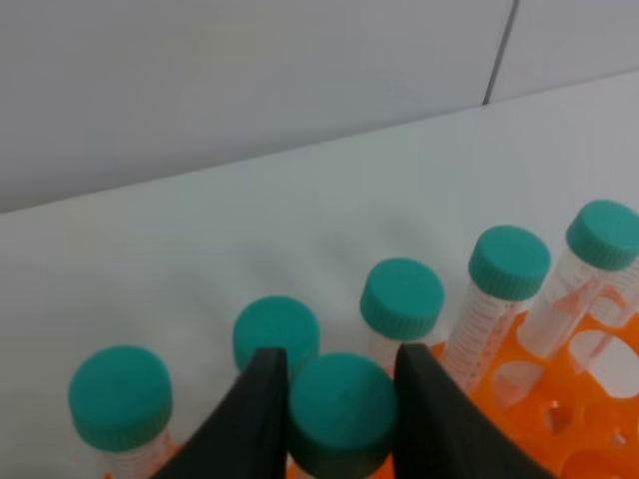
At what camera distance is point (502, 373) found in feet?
0.792

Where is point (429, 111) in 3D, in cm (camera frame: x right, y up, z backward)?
(8.6, 9.5, -46.6)

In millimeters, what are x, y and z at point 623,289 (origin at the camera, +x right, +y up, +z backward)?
(124, -22, -248)

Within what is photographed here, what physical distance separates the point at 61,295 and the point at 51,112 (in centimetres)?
10.2

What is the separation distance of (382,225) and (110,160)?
0.563ft

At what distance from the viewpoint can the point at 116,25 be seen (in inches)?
12.57

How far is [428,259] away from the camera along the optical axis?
0.357 meters

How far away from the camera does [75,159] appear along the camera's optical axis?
1.186 feet

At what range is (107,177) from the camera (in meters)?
0.381

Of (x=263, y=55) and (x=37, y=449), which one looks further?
(x=263, y=55)

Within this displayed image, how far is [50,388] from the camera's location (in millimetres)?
278

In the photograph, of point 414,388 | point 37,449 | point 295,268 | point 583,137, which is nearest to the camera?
point 414,388

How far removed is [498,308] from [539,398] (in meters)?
0.077

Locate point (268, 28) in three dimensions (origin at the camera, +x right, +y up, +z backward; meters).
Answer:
(-0.029, 0.121, -0.357)

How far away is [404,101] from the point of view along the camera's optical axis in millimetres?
447

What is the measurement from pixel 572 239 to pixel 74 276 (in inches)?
9.85

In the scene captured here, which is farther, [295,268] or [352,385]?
[295,268]

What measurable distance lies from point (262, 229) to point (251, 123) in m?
0.078

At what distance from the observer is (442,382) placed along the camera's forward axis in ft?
0.313

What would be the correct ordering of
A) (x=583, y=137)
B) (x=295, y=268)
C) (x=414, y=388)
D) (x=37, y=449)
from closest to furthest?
(x=414, y=388)
(x=37, y=449)
(x=295, y=268)
(x=583, y=137)

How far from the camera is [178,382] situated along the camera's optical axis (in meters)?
0.288

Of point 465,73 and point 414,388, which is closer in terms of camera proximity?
point 414,388
